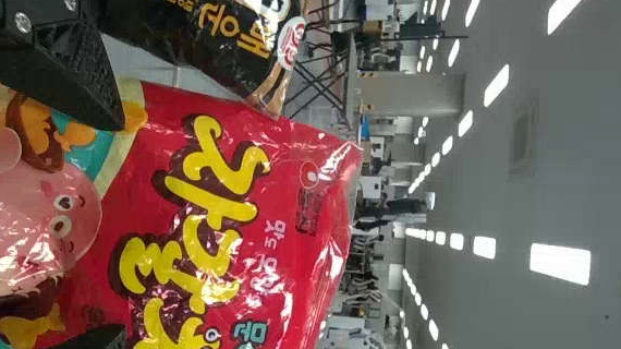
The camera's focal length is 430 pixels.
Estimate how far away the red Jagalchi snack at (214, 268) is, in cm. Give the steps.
Actual span ~ 12.0 cm
Endpoints: (100, 226), (326, 309)
Span in pixels = sqrt((326 - 100)**2 + (309 - 226)**2) = 241 px
Distance = focal length * actual span / span in pixels = 430 * 12.0 / 241 = 21.4 cm
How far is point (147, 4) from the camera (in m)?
0.193
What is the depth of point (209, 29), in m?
0.200
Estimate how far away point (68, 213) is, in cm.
18.5
